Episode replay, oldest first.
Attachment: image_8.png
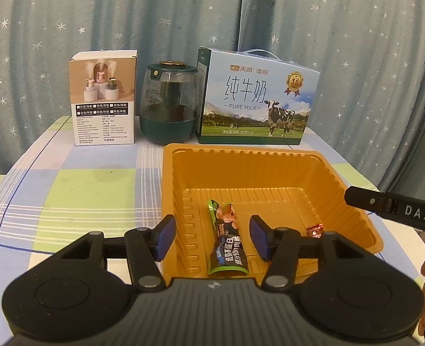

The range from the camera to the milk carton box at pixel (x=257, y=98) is 442 mm.
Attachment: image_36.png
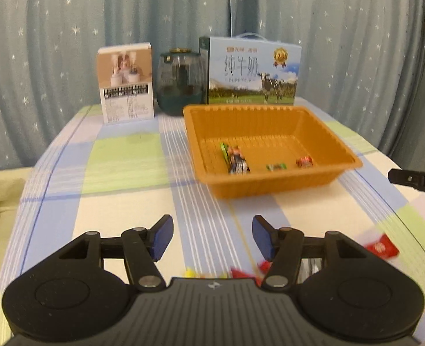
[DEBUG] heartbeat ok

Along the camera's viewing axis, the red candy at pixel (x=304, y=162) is 365 mm out.
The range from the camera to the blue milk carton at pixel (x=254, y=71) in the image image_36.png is 524 mm.
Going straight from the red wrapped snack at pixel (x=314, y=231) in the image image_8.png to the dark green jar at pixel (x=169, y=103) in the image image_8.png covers 331 mm.
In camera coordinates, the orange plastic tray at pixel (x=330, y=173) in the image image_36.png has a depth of 295 mm.
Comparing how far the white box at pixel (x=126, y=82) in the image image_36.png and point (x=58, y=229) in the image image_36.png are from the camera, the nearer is point (x=58, y=229) in the image image_36.png.
